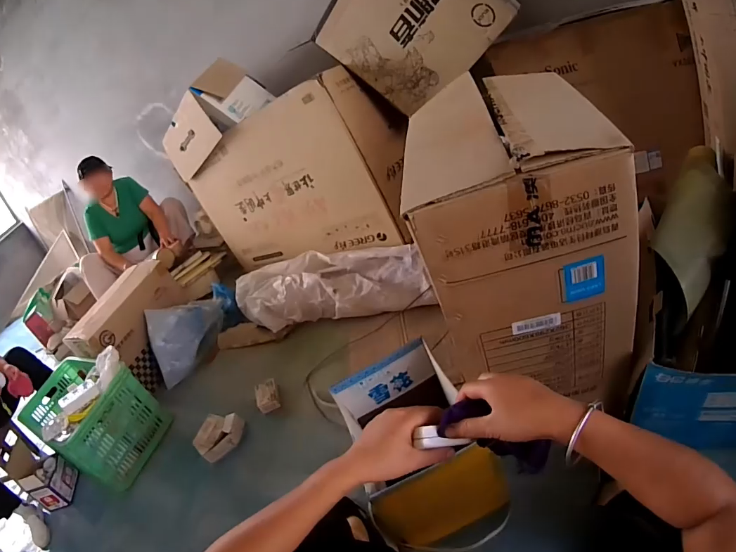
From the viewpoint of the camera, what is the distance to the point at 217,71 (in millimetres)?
1388

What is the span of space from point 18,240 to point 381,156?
4712 millimetres

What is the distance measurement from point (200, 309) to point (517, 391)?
54.25 inches

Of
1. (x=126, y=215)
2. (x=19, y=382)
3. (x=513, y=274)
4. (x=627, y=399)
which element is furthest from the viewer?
(x=126, y=215)

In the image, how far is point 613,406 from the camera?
0.69m

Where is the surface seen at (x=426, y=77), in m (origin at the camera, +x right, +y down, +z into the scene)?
(0.188, -0.555, 1.142)

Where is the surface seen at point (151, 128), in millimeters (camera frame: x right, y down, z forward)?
(-1165, -818, 2071)

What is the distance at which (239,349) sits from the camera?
1.51m

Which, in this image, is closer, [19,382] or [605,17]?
[605,17]

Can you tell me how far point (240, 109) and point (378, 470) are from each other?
1.37 m

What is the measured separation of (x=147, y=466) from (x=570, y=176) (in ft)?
4.42

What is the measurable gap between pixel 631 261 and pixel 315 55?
4.909ft

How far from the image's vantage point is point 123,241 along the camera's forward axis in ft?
6.49

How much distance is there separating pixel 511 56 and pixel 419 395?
0.96 meters

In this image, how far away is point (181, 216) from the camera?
2197 mm

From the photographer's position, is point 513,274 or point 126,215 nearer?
point 513,274

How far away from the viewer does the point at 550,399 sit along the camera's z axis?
0.37m

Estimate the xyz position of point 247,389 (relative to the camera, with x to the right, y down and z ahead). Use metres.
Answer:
(-0.372, 0.367, 1.310)

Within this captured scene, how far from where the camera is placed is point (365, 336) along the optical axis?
1319 millimetres

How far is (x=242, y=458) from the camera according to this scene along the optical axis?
42.75 inches

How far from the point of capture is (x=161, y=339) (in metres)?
1.42

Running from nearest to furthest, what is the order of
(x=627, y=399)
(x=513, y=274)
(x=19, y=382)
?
(x=513, y=274)
(x=627, y=399)
(x=19, y=382)
